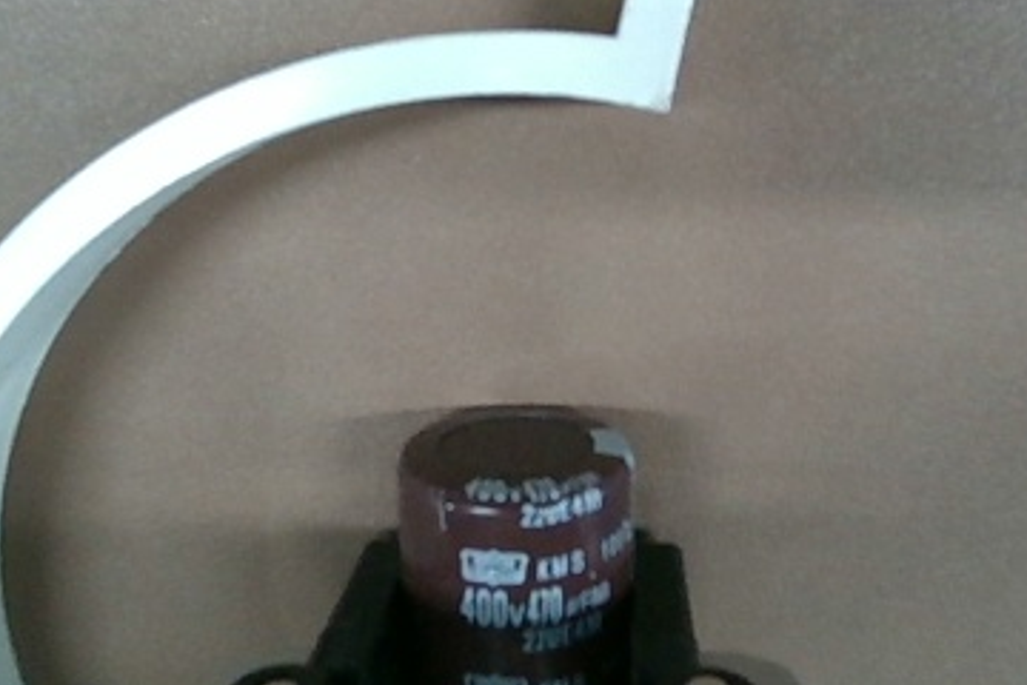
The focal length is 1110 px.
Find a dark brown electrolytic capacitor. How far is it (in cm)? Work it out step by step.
Pixel: (520, 603)
Opposite edges: (412, 620), (629, 620)
Span in the image = 629 − 412 = 217 px
Real span ≈ 2.7 cm
Distance from the camera = focal length × real span ÷ span in the image = 1110 × 2.7 ÷ 217 = 13.8 cm
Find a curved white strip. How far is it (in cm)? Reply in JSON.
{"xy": [235, 144], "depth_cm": 12.2}
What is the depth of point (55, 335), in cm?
15.0
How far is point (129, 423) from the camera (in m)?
0.154
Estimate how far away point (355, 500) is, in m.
0.157
